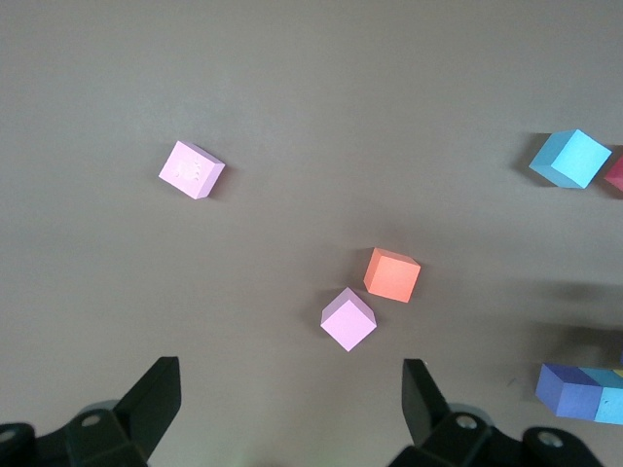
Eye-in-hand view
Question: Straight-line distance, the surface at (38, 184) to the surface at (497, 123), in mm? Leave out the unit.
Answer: 734

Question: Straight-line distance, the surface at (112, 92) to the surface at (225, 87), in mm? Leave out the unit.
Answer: 176

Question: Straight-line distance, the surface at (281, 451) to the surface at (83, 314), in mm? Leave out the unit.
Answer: 425

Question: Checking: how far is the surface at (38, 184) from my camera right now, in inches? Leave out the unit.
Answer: 23.8

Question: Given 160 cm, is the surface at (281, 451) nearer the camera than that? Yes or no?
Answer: Yes.

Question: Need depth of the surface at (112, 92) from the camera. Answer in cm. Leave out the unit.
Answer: 57.7

